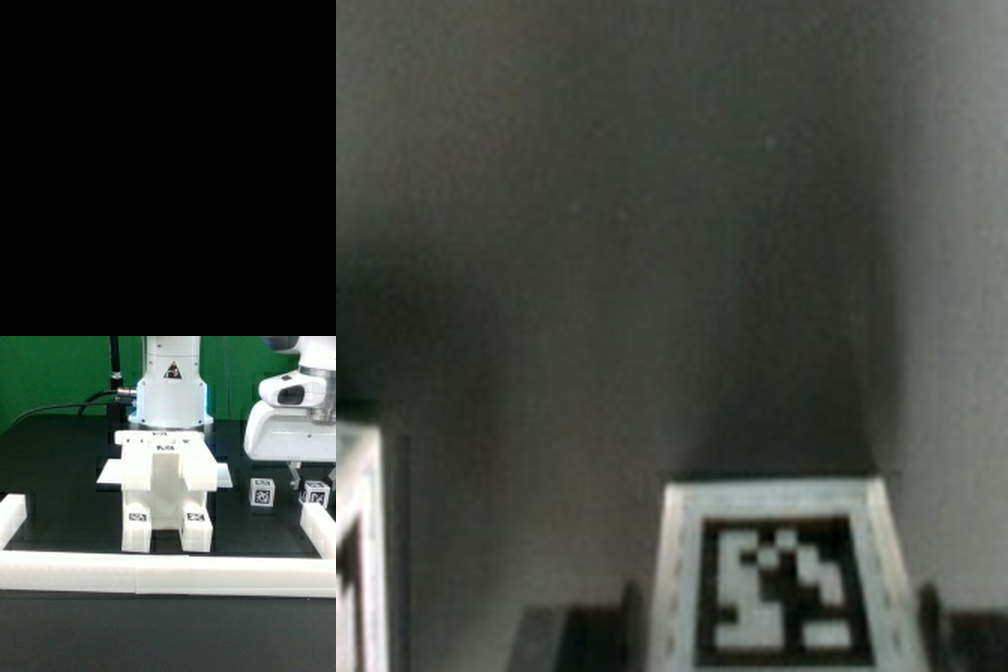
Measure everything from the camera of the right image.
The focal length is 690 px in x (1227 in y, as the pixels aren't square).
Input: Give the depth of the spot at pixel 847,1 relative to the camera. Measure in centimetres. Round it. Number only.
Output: 9
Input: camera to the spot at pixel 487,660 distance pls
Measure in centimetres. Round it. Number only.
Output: 11
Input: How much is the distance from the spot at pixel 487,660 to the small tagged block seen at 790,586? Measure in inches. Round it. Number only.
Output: 2
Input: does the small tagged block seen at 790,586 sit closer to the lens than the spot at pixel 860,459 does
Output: yes
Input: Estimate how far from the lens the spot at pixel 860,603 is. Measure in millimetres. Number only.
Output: 75
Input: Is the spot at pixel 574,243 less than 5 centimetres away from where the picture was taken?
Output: no
